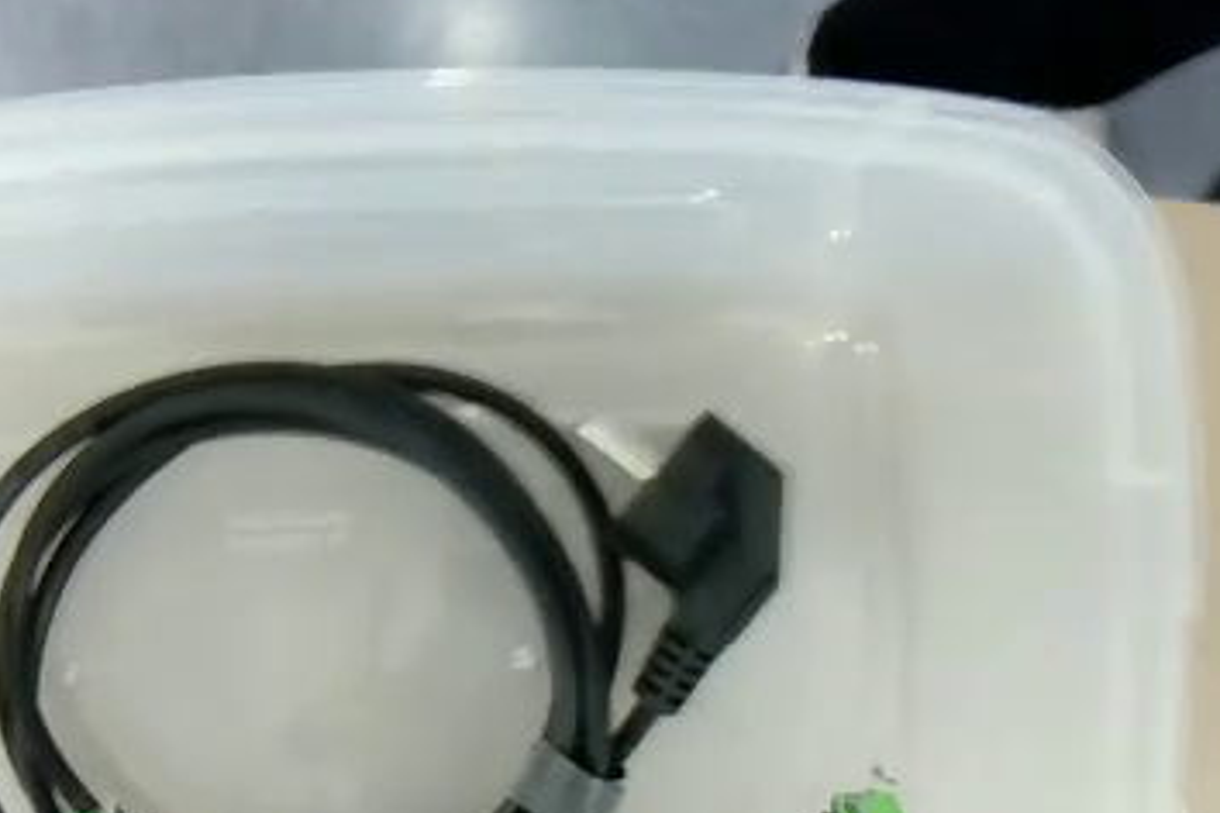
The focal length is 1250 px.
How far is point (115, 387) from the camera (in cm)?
28.8
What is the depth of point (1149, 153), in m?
1.159
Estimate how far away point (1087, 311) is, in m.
0.199
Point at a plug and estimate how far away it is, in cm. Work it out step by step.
Location: (704, 521)
Endpoints: (624, 514), (753, 618)
Size in pixels = √((753 − 624)² + (618 − 514)²) = 166 px
Real size ≈ 3.6 cm
Distance from the camera = focal length × real size ÷ size in pixels = 1250 × 3.6 ÷ 166 = 27.1 cm
